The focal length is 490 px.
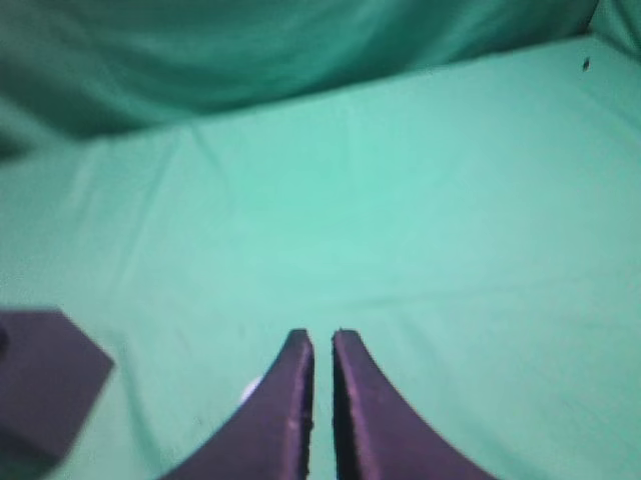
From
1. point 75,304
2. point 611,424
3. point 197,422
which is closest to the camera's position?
point 611,424

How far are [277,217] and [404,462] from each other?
405mm

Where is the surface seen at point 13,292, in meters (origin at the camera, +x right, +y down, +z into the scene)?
(-0.303, 0.069, 0.485)

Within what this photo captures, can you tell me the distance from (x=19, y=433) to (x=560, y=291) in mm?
355

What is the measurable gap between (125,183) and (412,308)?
388 millimetres

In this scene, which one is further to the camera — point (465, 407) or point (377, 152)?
point (377, 152)

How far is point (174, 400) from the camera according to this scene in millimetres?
349

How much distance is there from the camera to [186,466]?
0.065 meters

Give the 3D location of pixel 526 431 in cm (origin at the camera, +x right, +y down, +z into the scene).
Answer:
(11.5, 11.9, 28.1)

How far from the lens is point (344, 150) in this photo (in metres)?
0.520

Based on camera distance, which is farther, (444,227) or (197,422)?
(444,227)

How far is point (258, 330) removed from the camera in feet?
1.232

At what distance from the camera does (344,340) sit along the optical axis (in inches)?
4.30

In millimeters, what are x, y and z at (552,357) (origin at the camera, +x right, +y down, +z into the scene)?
(142, 84, 307)

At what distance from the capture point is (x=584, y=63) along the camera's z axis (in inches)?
20.57

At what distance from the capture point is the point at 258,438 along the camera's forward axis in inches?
2.85

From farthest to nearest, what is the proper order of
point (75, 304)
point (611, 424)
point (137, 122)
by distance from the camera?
point (137, 122) → point (75, 304) → point (611, 424)

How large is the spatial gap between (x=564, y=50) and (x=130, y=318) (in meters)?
0.528

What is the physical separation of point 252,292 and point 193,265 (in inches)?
2.96

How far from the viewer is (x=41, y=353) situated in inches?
12.34

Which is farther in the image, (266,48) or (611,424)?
(266,48)

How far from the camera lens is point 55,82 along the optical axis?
0.628 metres

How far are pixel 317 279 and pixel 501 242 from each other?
14.6 centimetres
